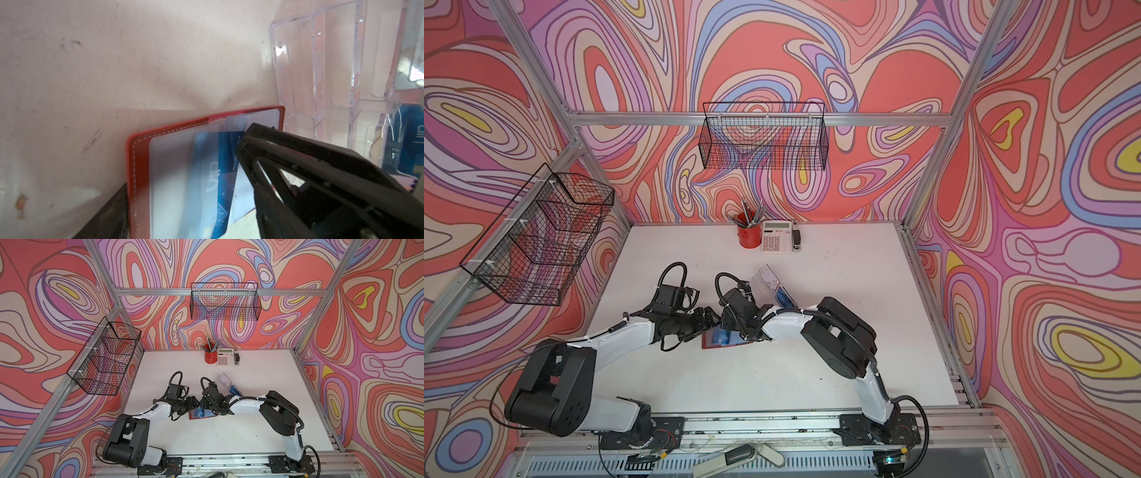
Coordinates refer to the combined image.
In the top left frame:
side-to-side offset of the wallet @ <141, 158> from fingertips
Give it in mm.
Just about 29 millimeters left.
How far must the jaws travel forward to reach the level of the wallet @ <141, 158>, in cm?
0.6 centimeters in the pointing direction.
